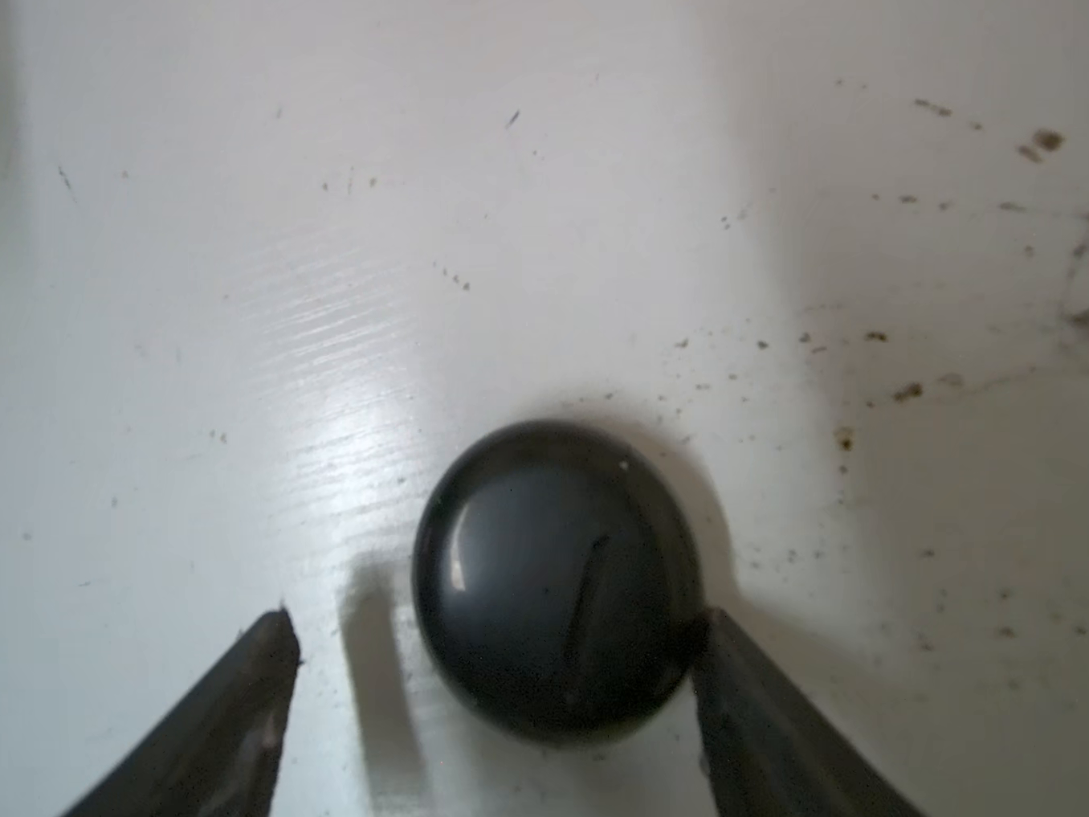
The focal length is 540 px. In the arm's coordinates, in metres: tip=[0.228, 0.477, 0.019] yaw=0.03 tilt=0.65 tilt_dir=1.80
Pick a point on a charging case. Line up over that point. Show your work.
Charging case: at (552, 577)
Spot straight below the gripper: (486, 645)
Gap right in the image ~ 0.011 m
Gap up in the image ~ 0.013 m
Image right, in the arm's axes = (cos(yaw), sin(yaw)) = (cos(0.03), sin(0.03)) = (1.000, 0.030)
Image up, in the arm's axes = (-sin(yaw), cos(yaw)) = (-0.030, 1.000)
Move = gap right * image right + gap up * image up = 0.011 * (1.000, 0.030) + 0.013 * (-0.030, 1.000) = (0.011, 0.013) m
Target = tip + move = (0.228, 0.477) + (0.011, 0.013) = (0.239, 0.490) m
Distance to move = sqrt(0.011**2 + 0.013**2) = 0.017 m
Lined up to begin with (within 0.02 m)? 0.017 < 0.02, so yes
